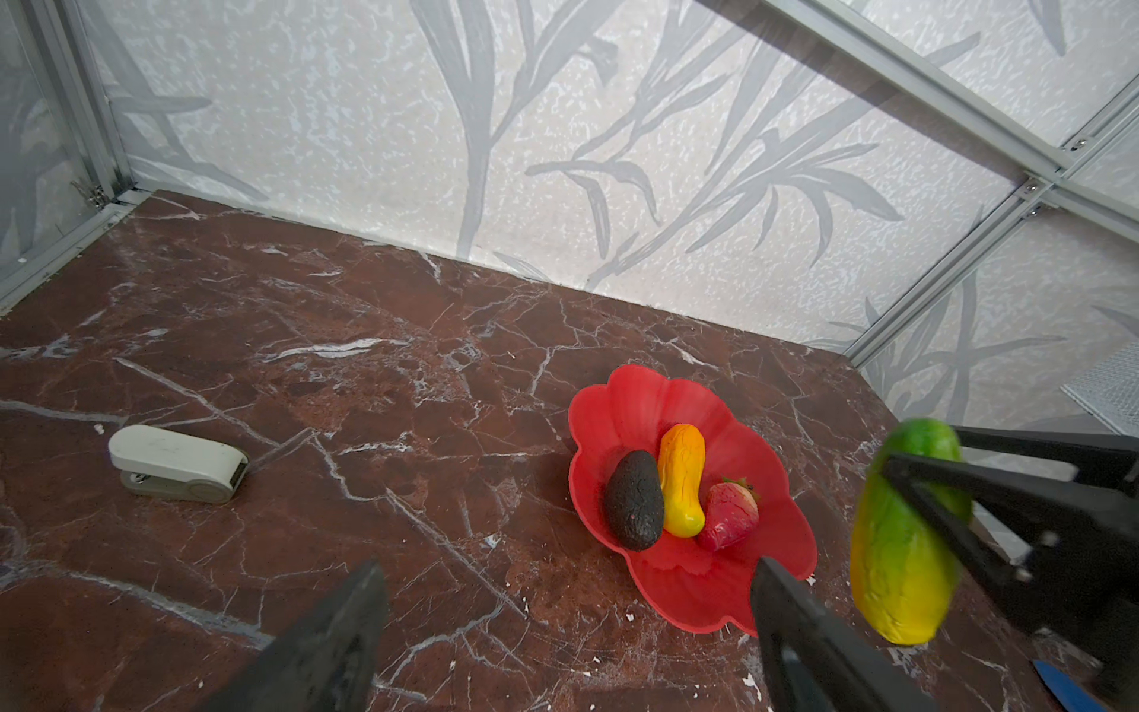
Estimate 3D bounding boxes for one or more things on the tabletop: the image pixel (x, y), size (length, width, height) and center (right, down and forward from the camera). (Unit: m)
- white stapler: [155, 461]; [0.067, 0.024, 0.040]; [-0.251, 0.070, 0.258] m

